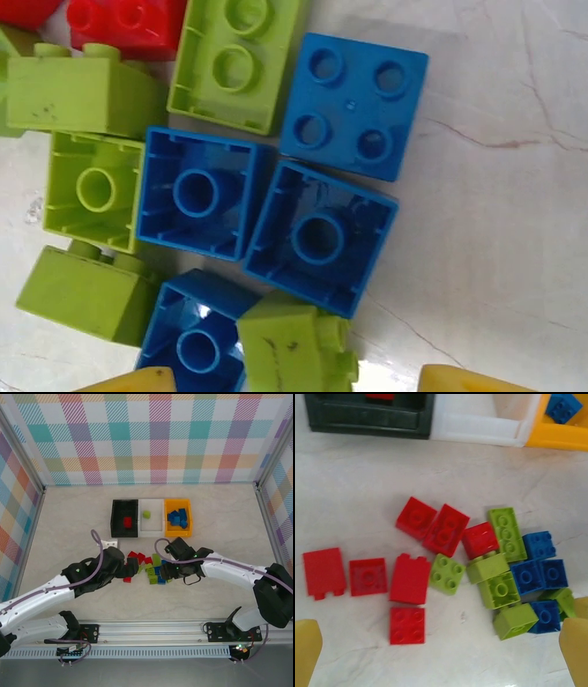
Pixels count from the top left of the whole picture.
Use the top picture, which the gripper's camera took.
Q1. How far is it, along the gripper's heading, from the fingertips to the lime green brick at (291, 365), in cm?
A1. 1.8 centimetres

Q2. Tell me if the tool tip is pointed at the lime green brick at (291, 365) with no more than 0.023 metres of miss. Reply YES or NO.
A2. YES

